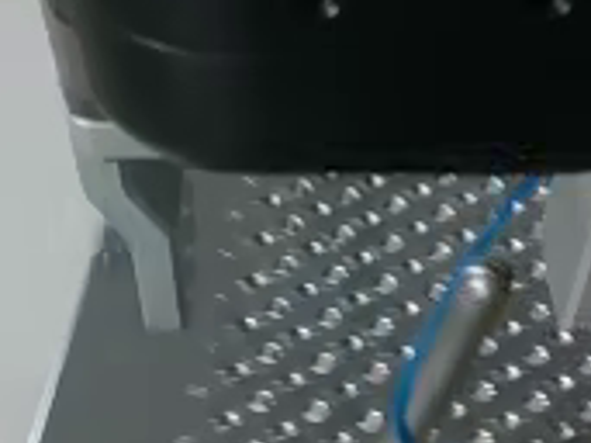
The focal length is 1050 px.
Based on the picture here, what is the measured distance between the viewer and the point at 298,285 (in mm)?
402

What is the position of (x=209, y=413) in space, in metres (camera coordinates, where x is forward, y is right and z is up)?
(0.366, -0.030, -0.067)

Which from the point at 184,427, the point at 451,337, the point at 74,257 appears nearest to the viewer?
the point at 451,337

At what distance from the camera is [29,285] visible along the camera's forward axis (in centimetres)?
38.8

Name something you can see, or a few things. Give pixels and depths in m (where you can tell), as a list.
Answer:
- blue cable [451, 285]
- thin upright post [423, 410]: 0.266 m

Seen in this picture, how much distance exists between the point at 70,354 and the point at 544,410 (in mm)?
174

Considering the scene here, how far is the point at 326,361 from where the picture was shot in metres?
0.387

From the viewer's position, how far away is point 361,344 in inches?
15.44

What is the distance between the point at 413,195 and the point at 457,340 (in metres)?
0.201

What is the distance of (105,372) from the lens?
14.56 inches

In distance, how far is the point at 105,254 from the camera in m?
0.399

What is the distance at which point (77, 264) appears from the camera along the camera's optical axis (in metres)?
0.396

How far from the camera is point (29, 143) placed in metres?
0.427

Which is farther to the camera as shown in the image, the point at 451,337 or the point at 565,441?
the point at 565,441

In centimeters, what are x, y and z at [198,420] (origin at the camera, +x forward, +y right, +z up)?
(36.4, -3.4, -6.9)

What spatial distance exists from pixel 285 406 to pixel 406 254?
0.279 feet

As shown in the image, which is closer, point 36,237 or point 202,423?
point 202,423
